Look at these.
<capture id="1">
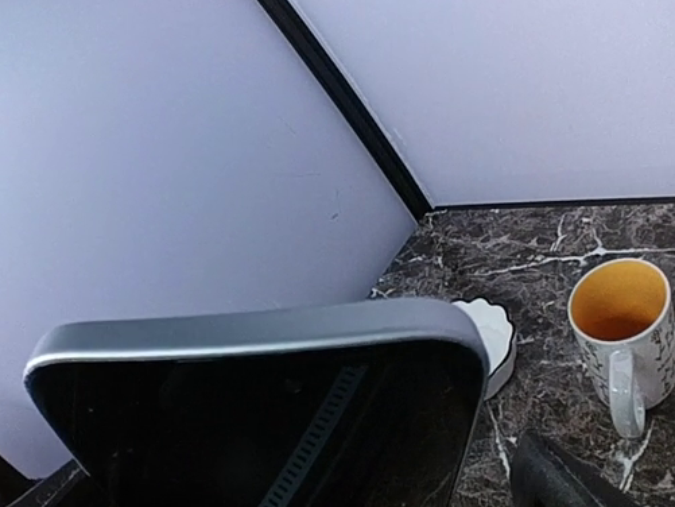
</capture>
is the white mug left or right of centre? right
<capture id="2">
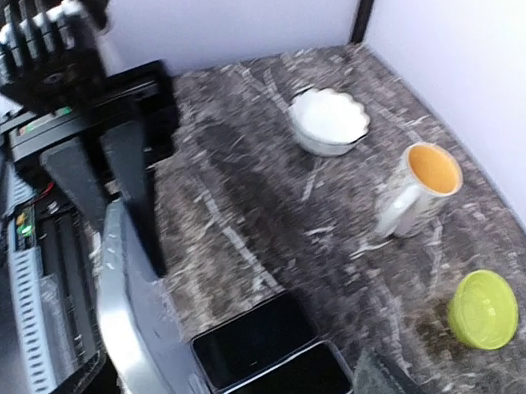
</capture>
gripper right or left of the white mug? left
